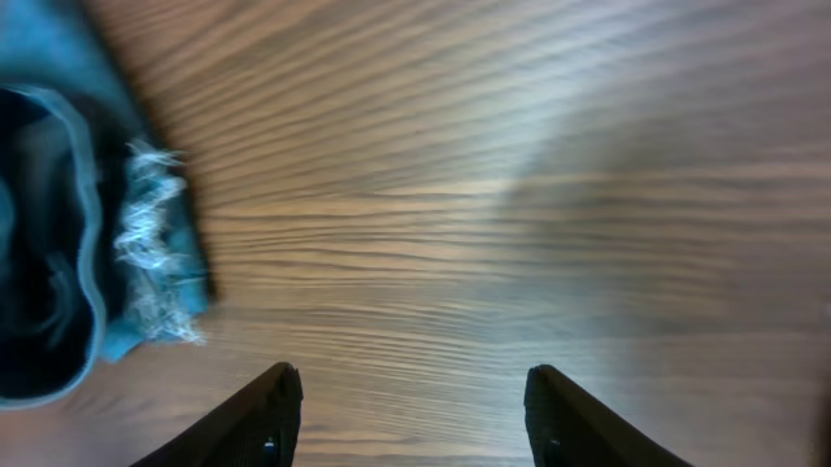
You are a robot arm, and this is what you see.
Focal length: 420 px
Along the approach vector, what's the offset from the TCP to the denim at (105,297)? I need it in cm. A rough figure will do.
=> 16 centimeters more.
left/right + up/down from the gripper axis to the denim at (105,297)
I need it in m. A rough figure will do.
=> Shift 0.21 meters to the left and 0.09 meters down.
